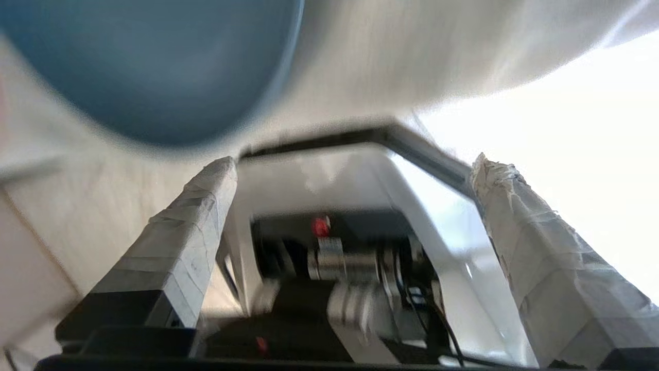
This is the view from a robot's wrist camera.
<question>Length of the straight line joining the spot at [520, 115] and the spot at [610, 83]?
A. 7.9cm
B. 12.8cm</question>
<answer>B</answer>
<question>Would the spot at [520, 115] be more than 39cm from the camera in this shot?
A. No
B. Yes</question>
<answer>B</answer>
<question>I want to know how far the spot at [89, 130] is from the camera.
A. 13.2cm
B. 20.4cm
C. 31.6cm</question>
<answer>B</answer>
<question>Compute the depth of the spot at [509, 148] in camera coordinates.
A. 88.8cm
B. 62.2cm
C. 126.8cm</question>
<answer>B</answer>
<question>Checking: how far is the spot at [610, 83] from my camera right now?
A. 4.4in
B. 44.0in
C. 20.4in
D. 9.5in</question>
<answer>C</answer>
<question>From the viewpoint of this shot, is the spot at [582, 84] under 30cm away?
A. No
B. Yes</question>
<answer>A</answer>
